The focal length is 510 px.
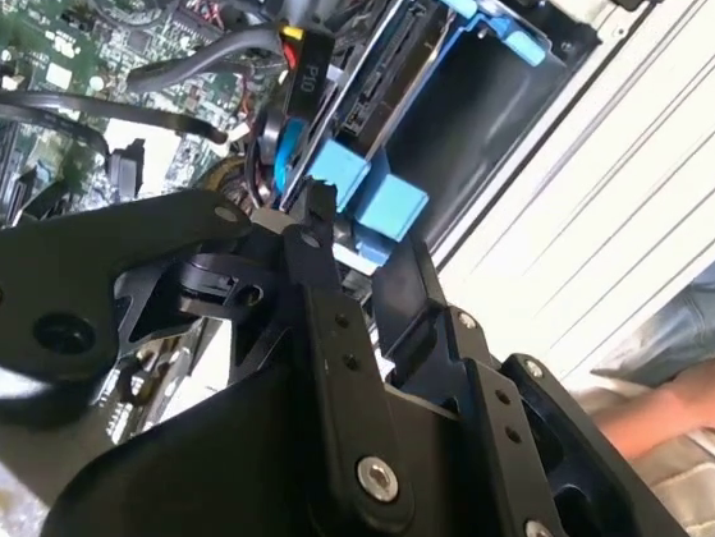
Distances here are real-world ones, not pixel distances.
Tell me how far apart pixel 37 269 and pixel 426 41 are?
16.6 cm

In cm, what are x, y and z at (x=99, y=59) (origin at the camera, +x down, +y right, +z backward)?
(-13.1, -16.1, -30.6)

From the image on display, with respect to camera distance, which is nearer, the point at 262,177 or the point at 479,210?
the point at 479,210

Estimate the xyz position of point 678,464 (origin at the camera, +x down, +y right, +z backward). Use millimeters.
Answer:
(241, 394, -633)

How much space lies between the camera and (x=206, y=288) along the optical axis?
0.10 metres

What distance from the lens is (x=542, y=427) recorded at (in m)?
0.11

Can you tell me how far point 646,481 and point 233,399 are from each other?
2.384 feet

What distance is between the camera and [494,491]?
7.4cm

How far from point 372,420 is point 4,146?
0.36 meters

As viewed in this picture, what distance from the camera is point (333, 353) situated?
3.19 inches

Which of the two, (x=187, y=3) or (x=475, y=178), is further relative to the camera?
(x=187, y=3)

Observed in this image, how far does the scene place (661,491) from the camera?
2.046 ft

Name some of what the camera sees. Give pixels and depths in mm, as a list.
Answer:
- disk (386,206): 222 mm

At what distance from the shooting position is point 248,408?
0.244 ft

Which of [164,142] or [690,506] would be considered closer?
[164,142]

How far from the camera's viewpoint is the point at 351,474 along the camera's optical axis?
63 mm

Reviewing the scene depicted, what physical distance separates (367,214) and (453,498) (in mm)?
158

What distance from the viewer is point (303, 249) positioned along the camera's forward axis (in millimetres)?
111
